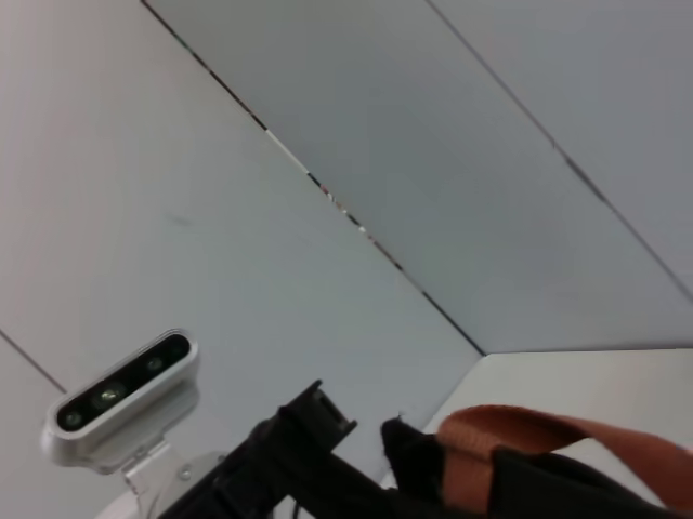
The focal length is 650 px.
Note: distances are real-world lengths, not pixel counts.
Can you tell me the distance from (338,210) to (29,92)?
41.5 centimetres

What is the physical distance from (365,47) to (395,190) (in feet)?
0.654

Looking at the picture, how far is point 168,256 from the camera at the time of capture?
2.767ft

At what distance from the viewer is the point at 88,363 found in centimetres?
80.1

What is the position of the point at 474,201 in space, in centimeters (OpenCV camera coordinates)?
(12.6, -6.2, 68.5)

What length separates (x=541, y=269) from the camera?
68.7 centimetres

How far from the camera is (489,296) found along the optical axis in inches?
31.71

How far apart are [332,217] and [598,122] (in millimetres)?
474

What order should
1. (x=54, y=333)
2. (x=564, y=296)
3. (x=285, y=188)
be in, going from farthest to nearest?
(x=285, y=188) > (x=54, y=333) > (x=564, y=296)

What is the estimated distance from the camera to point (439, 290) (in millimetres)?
890

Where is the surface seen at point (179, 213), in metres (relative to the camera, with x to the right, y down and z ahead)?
(-0.227, -0.062, 0.854)

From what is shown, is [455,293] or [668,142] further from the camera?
[455,293]

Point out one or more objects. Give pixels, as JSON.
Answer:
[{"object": "strap", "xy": [541, 433]}]

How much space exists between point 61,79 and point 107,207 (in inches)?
6.65

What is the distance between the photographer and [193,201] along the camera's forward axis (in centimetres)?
86.2

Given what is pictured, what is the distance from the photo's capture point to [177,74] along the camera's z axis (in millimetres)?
874

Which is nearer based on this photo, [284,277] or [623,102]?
[623,102]

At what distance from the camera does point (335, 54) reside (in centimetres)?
67.3
